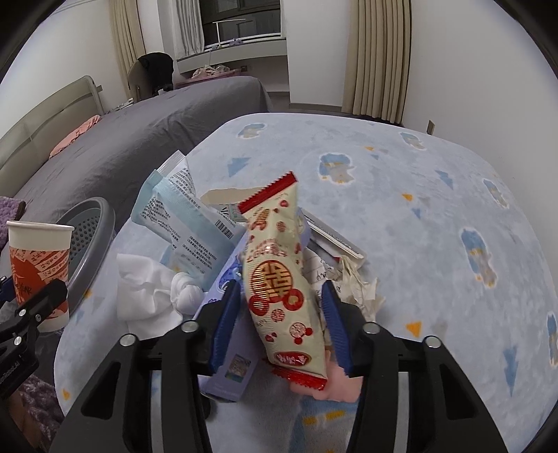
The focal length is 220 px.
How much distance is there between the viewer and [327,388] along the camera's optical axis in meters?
0.096

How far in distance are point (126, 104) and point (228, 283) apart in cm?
250.5

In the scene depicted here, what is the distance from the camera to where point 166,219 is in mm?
148

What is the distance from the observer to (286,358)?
0.335 ft

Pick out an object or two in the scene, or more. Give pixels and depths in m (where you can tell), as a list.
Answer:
- pale blue packet [181, 216]: 0.151 m
- cup [36, 264]
- purple box [230, 365]: 0.101 m
- white tissue [150, 296]: 0.156 m
- pale blue patterned blanket [435, 227]: 0.206 m
- pink pig toy [334, 387]: 0.096 m

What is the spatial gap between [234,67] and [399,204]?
273.0cm

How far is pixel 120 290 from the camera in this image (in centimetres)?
15.7

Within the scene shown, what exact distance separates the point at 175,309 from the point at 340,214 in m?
0.188

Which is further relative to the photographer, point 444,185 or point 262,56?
point 262,56

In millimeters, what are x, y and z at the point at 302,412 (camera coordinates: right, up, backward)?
(15, -119, -110)

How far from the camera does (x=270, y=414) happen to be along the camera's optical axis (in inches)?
4.32

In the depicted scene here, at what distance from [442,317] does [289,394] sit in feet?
0.469

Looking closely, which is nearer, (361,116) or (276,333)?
(276,333)

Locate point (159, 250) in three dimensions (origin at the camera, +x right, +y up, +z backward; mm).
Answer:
(-133, -14, -209)

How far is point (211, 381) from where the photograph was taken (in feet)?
0.296

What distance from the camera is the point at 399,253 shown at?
18.8 centimetres

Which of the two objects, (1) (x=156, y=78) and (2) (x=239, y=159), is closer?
(2) (x=239, y=159)

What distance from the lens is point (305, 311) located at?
104 mm
